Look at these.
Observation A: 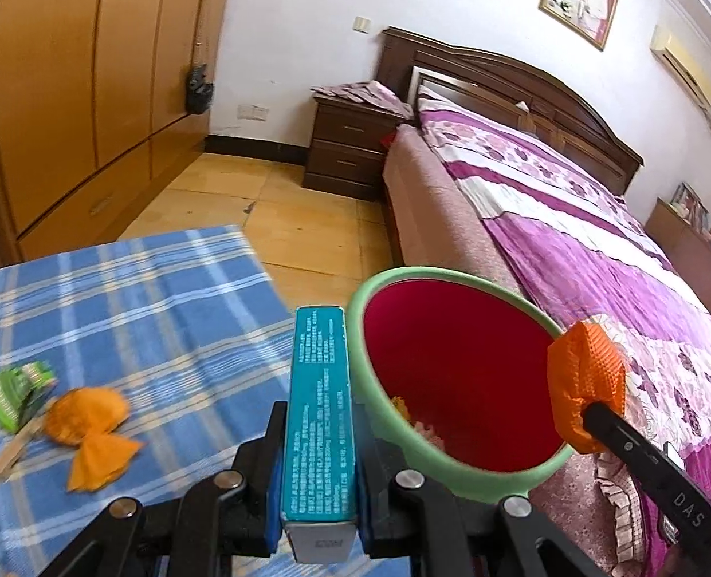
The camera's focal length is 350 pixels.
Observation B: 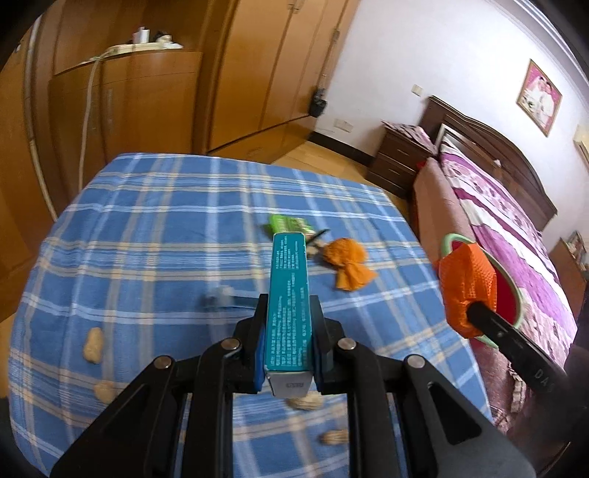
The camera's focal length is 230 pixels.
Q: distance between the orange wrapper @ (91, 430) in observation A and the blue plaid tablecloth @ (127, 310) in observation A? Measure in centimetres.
12.7
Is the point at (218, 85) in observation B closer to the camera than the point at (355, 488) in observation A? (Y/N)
N
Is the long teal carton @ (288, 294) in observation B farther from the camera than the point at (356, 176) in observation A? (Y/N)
N
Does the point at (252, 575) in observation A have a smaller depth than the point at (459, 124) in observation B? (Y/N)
Y
